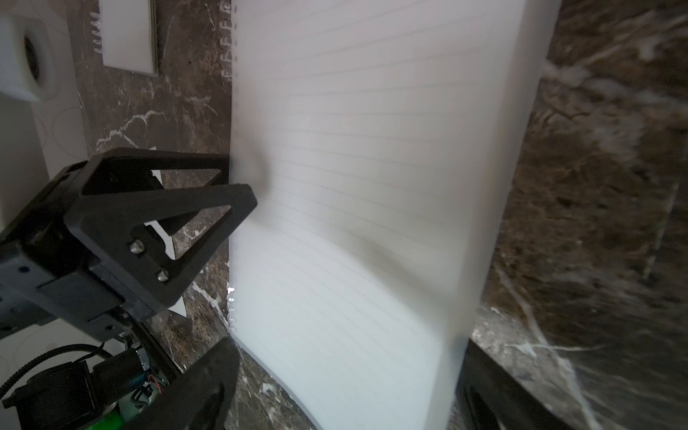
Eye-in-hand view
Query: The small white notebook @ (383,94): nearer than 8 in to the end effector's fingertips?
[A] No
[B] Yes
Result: B
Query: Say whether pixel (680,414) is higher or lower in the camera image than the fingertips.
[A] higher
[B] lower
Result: B
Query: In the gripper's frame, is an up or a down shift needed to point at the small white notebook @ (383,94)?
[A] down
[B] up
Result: B
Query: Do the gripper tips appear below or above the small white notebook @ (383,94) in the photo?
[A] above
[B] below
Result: B
